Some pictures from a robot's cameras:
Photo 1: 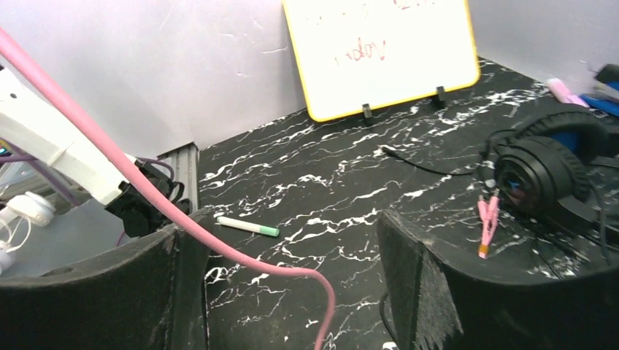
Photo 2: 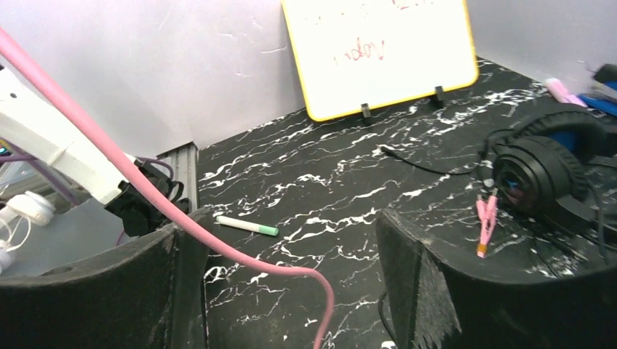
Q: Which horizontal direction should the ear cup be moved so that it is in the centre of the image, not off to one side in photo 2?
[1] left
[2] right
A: 1
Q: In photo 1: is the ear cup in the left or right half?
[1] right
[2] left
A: 1
